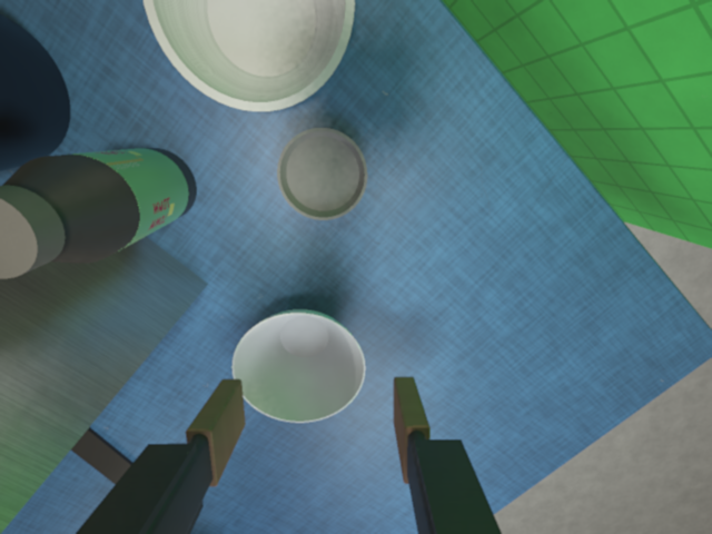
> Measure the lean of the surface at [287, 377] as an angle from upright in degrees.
34 degrees
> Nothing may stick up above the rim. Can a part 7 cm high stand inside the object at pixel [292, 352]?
no
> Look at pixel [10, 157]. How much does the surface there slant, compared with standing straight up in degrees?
5 degrees
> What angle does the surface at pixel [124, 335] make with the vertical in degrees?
0 degrees
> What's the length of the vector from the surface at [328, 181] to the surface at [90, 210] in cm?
13 cm
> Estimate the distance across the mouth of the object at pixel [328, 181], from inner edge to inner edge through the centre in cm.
5 cm
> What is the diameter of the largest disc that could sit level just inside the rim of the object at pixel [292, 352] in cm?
9 cm
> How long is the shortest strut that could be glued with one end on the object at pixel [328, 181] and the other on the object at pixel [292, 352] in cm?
6 cm
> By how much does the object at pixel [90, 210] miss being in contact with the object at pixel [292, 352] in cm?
8 cm
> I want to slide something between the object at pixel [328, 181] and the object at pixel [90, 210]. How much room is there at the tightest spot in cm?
5 cm
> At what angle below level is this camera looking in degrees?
69 degrees
